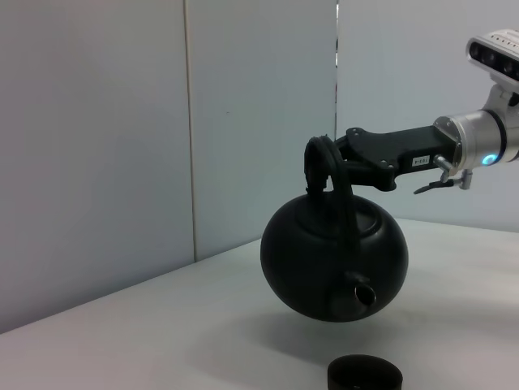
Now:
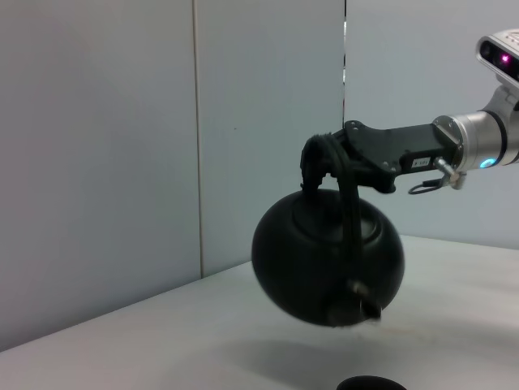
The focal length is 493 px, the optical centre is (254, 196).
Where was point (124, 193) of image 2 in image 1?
[116, 178]
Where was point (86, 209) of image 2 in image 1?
[78, 193]
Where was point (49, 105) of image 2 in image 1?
[39, 88]
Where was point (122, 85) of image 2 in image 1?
[112, 68]
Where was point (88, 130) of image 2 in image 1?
[79, 114]
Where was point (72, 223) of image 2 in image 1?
[64, 208]
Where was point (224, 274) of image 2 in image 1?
[217, 258]
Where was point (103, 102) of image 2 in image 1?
[93, 86]
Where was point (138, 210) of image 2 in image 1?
[130, 194]
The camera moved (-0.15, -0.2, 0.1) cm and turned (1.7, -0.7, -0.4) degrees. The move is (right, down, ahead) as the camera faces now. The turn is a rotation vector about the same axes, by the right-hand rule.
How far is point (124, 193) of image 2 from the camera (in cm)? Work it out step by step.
In image 1: (116, 178)
Lens distortion: small
Without the rotation = (116, 178) rotated by (-1.7, 0.7, 0.4) degrees = (123, 192)
Disparity in x = 123 - 124 = -1 px, too small to triangulate
Depth by eye ≈ 59.3 cm
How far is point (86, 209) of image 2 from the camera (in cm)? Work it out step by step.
In image 1: (78, 193)
Lens distortion: small
Without the rotation = (78, 193) rotated by (-1.7, 0.7, 0.4) degrees = (85, 206)
Disparity in y = 206 - 209 = -3 px, too small to triangulate
Depth by eye ≈ 55.5 cm
